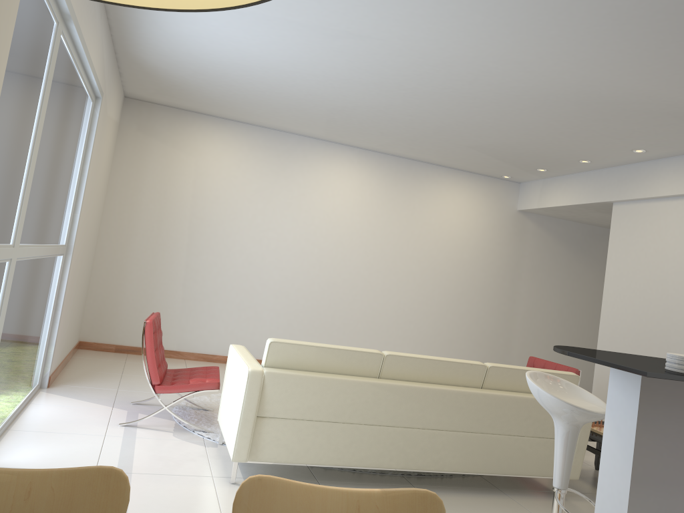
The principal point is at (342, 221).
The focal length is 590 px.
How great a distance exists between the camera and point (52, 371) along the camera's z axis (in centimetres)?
538

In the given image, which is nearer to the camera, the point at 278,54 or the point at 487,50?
the point at 487,50

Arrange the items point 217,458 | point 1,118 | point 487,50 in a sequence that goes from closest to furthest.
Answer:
point 1,118
point 217,458
point 487,50

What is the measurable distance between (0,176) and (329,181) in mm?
5612

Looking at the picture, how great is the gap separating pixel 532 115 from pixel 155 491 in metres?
4.58

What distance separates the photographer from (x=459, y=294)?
8.81m

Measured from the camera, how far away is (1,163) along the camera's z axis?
9.35 ft

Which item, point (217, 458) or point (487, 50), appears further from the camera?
point (487, 50)

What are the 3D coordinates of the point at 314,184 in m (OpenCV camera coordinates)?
(-0.38, -0.52, 8.21)

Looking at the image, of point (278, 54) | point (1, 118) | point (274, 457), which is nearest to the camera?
point (1, 118)

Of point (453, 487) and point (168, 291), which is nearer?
point (453, 487)

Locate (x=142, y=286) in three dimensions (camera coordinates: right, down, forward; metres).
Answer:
(-2.52, 0.83, 7.48)

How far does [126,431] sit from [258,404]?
4.58 ft

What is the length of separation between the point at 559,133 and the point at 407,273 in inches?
125

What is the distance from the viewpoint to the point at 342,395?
12.4 feet

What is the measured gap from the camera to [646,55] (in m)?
4.09

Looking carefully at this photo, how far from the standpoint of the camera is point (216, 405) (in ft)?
18.0

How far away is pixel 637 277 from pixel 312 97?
4209mm

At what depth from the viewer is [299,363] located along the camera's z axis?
3.76m

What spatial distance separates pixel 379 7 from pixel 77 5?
6.25ft

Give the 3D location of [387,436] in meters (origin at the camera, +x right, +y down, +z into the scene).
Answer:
(0.30, 1.42, 3.91)

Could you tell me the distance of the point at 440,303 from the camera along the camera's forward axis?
870cm

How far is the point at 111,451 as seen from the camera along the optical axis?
3917 mm
